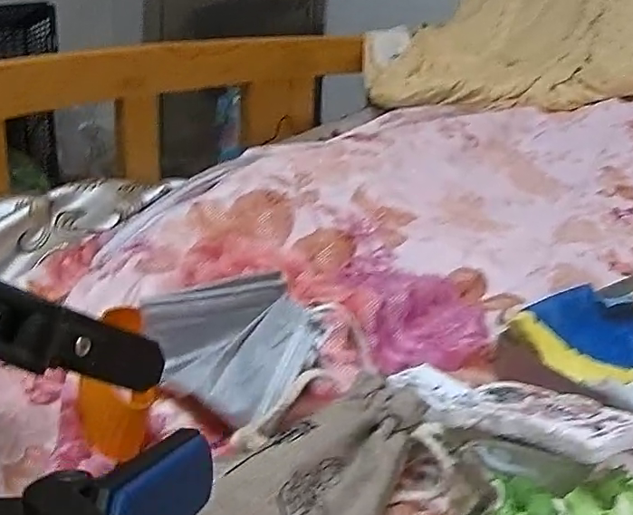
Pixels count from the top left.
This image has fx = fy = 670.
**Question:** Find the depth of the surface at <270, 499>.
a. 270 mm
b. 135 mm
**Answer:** a

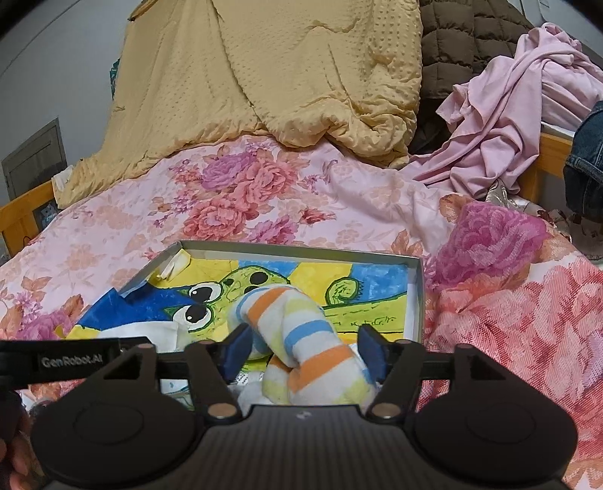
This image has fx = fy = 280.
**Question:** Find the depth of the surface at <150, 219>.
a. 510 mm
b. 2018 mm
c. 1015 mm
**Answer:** a

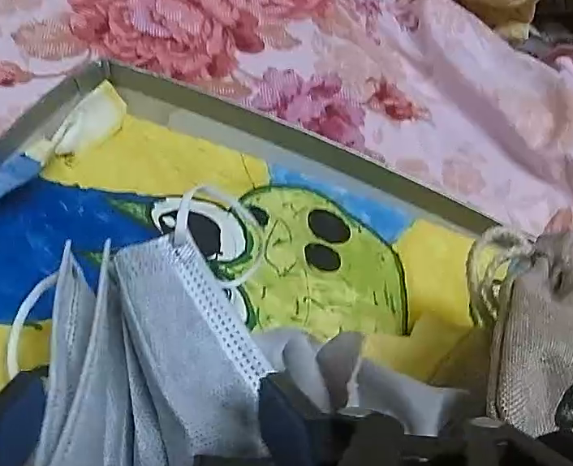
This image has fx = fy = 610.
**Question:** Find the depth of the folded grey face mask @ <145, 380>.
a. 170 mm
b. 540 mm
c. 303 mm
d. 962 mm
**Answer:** a

